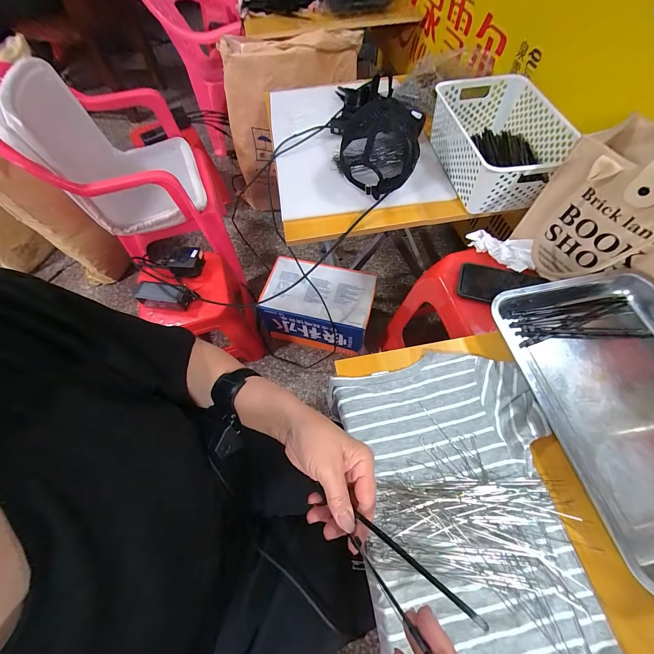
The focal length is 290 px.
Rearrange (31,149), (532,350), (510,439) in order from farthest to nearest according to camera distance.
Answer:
1. (31,149)
2. (532,350)
3. (510,439)

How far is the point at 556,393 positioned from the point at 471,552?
0.227m

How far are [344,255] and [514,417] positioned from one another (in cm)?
93.1

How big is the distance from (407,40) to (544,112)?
88.4cm

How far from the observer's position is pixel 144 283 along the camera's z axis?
0.782 meters

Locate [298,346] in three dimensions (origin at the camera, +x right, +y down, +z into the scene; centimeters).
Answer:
(-10.1, 6.8, 103.1)

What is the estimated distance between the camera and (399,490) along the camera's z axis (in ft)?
1.129

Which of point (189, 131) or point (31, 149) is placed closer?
point (31, 149)

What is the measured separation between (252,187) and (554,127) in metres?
1.038

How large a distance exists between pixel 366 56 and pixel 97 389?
6.277ft

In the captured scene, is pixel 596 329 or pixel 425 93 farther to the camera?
pixel 425 93

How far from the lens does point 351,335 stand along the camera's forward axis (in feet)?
2.842

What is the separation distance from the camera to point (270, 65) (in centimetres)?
85.4

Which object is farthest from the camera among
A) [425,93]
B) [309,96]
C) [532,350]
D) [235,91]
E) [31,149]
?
[235,91]

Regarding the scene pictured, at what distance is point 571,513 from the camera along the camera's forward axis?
322 mm

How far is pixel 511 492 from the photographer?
1.099 feet

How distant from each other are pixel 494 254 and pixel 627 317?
0.228 meters

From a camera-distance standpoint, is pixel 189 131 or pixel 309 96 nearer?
pixel 309 96

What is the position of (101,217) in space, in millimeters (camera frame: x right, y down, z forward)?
(-578, -282, 756)

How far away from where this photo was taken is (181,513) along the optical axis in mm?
270

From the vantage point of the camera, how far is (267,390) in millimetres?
342

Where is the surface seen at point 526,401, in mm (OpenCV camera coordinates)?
(260, 96, 383)

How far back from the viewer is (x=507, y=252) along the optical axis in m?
0.583
